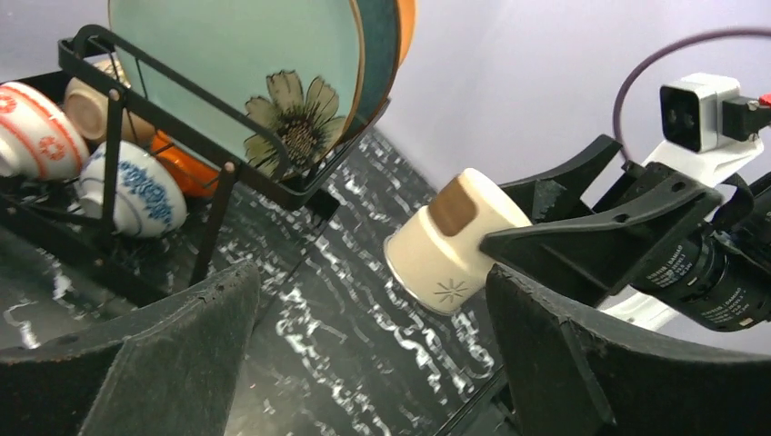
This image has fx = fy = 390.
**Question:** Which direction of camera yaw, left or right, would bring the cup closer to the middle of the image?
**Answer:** Left.

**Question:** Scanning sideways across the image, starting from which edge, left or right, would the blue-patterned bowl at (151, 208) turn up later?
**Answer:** Right.

